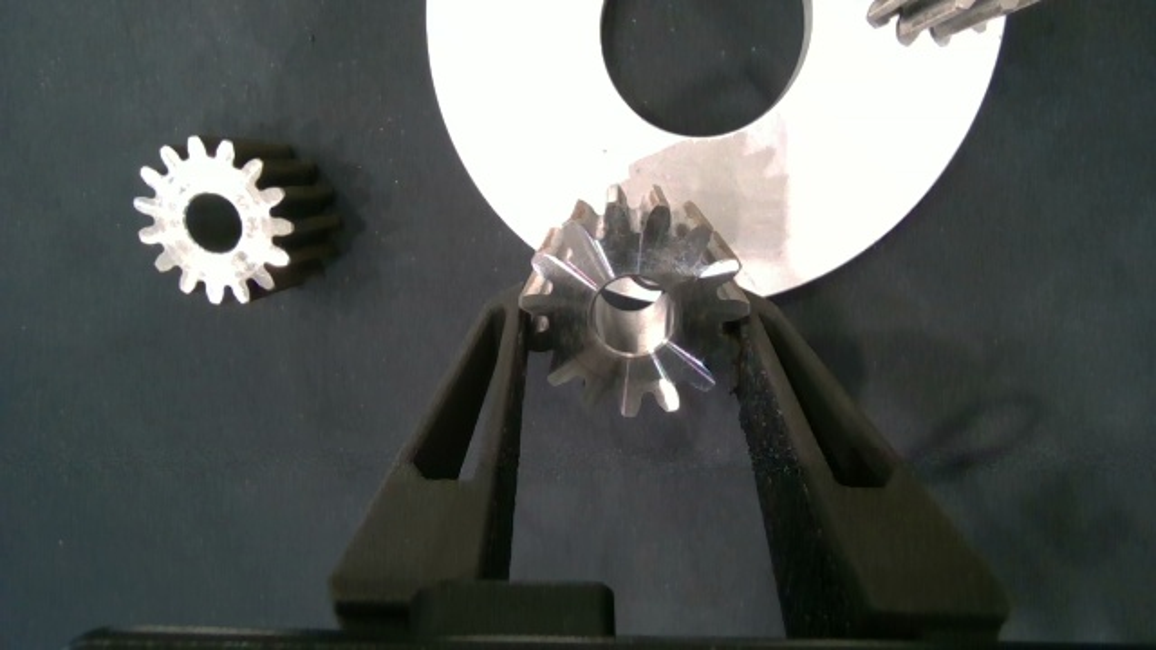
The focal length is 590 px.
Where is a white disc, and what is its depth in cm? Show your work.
Pixel: (808, 181)
Opposite edges: (457, 148), (956, 148)
Size in pixels = 956 - 457 = 499 px
True size: about 12.9 cm
Distance from the camera = focal length * true size / size in pixels = 590 * 12.9 / 499 = 15.3 cm
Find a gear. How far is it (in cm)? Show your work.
Pixel: (656, 250)
Opposite edges: (585, 400), (676, 209)
Size in pixels = sqrt((676 - 585)^2 + (400 - 209)^2) = 212 px
True size: about 4.3 cm
Distance from the camera = focal length * true size / size in pixels = 590 * 4.3 / 212 = 12.0 cm
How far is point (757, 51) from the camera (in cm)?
14.9
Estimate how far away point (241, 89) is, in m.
0.163
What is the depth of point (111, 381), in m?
0.190
